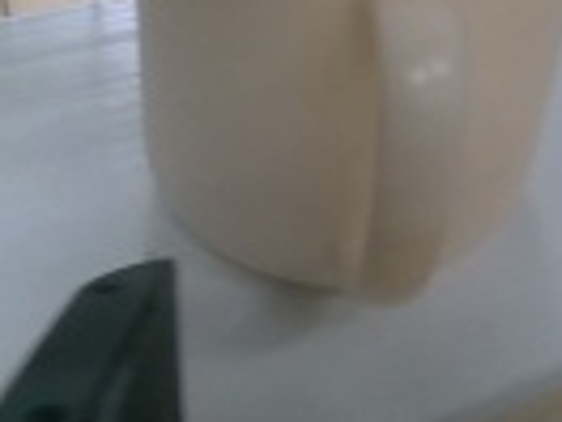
For this image, determine the depth of the surface at (461, 377).
175 millimeters.
How far apart are the surface at (31, 91) and the surface at (304, 138) in real space, point to point?
100 millimeters.
Where along the depth axis is the surface at (304, 138), counting from the camera?
155 millimeters.
Q: distance between the surface at (457, 19) and the surface at (461, 377)?
75 millimeters.
Along the viewing direction, how far away is the surface at (232, 266)?
191 millimeters.
what depth is the surface at (457, 19) at
129 millimeters.
What's the camera's distance to the surface at (236, 249)?
183 millimeters.
Depth estimate for the surface at (31, 91), please.
230 millimeters.
